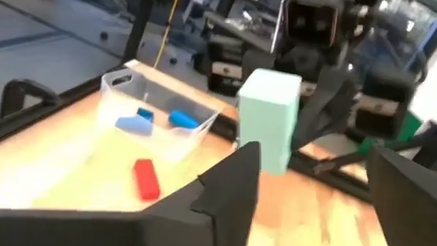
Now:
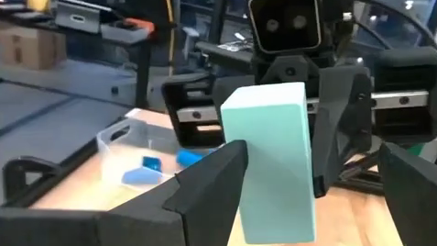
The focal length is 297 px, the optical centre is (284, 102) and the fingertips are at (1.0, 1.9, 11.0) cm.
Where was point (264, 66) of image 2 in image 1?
[284, 50]
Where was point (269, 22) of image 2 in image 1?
[299, 18]
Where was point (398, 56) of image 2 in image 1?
[385, 76]
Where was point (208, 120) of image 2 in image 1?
[233, 77]
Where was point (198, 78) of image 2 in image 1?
[234, 44]
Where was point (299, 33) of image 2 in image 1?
[318, 33]
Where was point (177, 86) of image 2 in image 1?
[218, 45]
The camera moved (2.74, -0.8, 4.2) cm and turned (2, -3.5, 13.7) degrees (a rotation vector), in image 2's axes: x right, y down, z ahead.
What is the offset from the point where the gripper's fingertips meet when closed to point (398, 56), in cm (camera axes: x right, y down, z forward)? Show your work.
Match in image 1: (385, 76)
Lens distortion: small
With the camera's turn undone = (385, 76) rotated by (-2, 3.5, -13.7) degrees = (397, 60)
Parallax in y = 60 - 56 = 4 px, too small to triangulate
Depth by eye: about 19.0 cm
Right of the camera = (x - centre x) * depth / focal length = (398 - 284) * 19.0 / 297 = 7.3 cm
Down from the camera = (y - centre y) * depth / focal length = (56 - 102) * 19.0 / 297 = -2.9 cm
Offset = (right, down, depth) - fingertips = (7.3, -2.9, 19.0) - (1.0, 1.9, 11.0) = (6.3, -4.8, 8.0) cm
If I closed now, would that point be between the fingertips? no
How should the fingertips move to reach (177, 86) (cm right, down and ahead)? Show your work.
Match in image 1: (218, 45)
Lens distortion: small
With the camera's turn undone = (218, 45) rotated by (-2, 3.5, -13.7) degrees = (227, 71)
Parallax in x = 227 - 177 = 50 px
Pixels from centre = 227 - 284 = -57 px
Depth = (focal length * move right - pixels from centre * move ahead) / parallax = (297 * 2.74 - (-57) * 4.2) / 50 = (813.78 - (-239.4)) / 50 = 1053.18 / 50 = 21.1 cm
Right of the camera = (x - centre x) * depth / focal length = (177 - 284) * 21.1 / 297 = -7.6 cm
Down from the camera = (y - centre y) * depth / focal length = (86 - 102) * 21.1 / 297 = -1.1 cm
Offset = (right, down, depth) - fingertips = (-7.6, -1.1, 21.1) - (1.0, 1.9, 11.0) = (-8.6, -3.0, 10.1) cm
If I closed now, would that point be between the fingertips? no
